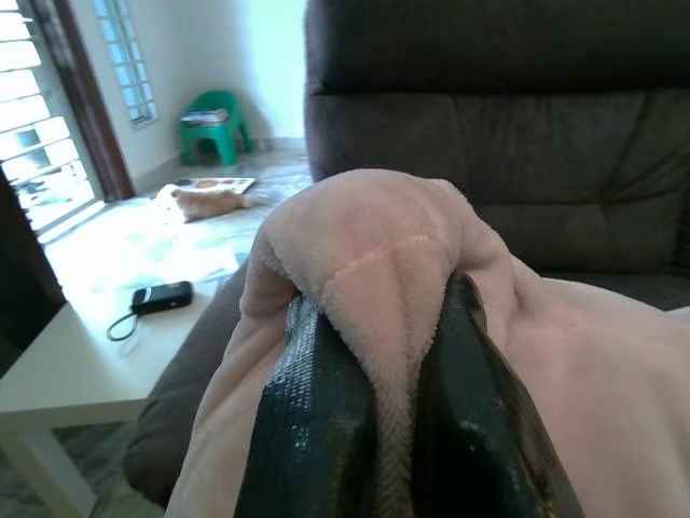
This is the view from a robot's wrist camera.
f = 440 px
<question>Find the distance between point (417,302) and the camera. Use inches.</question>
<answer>2.5 in</answer>
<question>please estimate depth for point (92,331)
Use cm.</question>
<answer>90.3 cm</answer>
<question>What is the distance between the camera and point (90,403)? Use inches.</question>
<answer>29.4 in</answer>
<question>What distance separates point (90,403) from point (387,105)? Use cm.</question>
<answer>74.4 cm</answer>
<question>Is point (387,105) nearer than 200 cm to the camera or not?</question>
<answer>Yep</answer>
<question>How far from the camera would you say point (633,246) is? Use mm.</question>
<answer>801 mm</answer>
